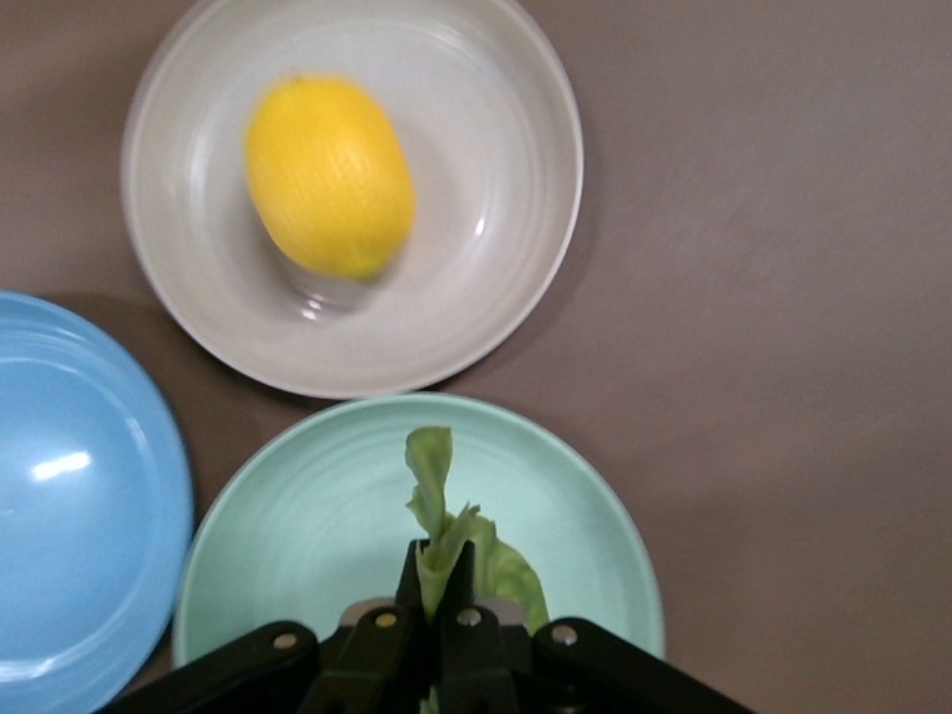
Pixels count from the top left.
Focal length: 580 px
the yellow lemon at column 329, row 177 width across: 5.9 cm
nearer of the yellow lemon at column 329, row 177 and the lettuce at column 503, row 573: the lettuce
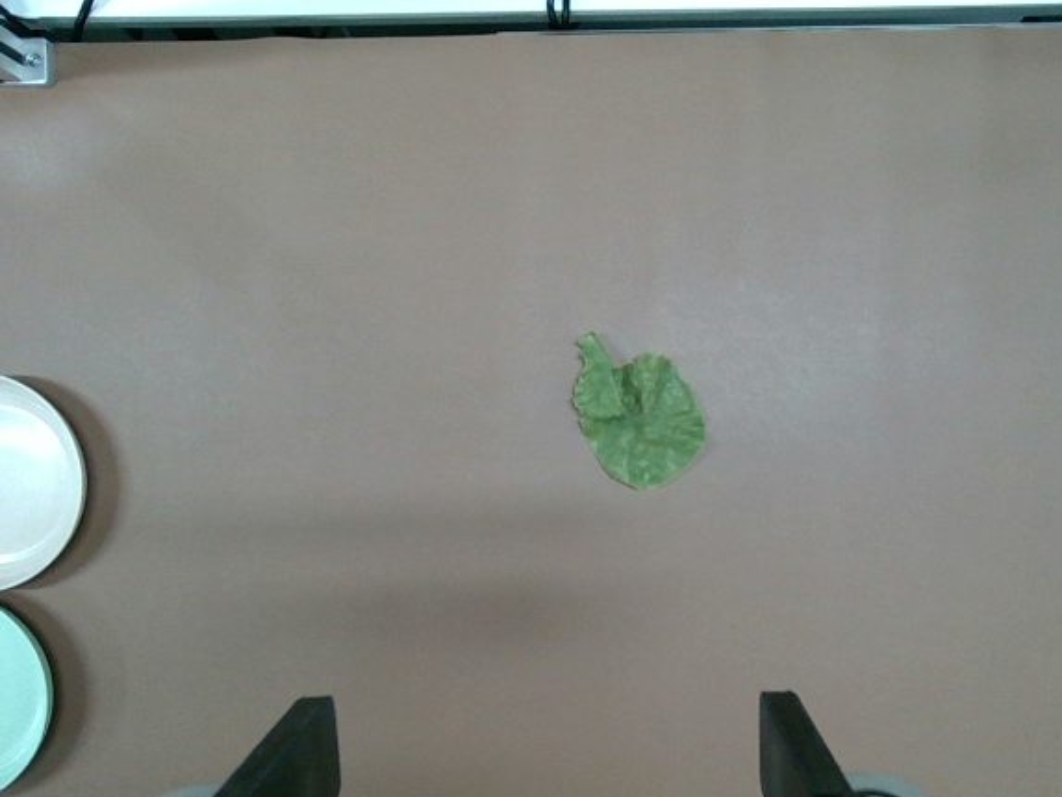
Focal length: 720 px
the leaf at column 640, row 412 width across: 9.5 cm
